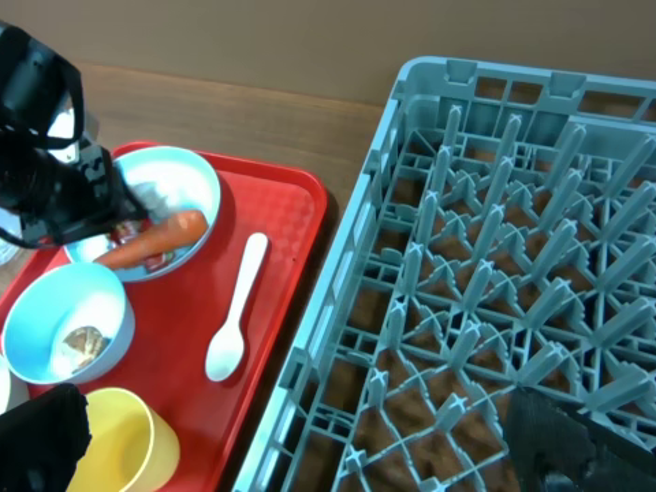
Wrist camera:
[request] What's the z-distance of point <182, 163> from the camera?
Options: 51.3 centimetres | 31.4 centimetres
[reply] 51.3 centimetres
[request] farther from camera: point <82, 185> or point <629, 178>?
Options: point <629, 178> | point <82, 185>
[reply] point <629, 178>
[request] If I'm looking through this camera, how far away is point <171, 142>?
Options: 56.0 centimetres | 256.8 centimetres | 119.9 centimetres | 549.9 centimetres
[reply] 56.0 centimetres
